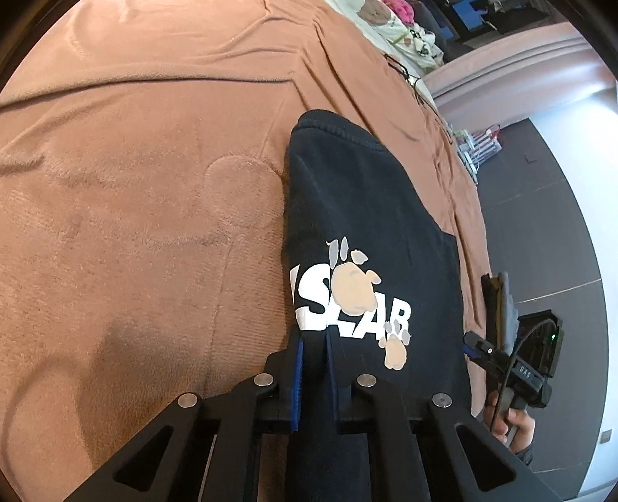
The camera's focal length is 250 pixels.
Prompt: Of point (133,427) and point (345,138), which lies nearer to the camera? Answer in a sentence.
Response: Point (133,427) is nearer the lens.

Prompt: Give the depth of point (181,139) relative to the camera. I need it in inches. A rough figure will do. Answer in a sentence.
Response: The depth is 5 inches.

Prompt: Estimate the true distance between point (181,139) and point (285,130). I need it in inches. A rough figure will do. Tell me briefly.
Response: roughly 4 inches

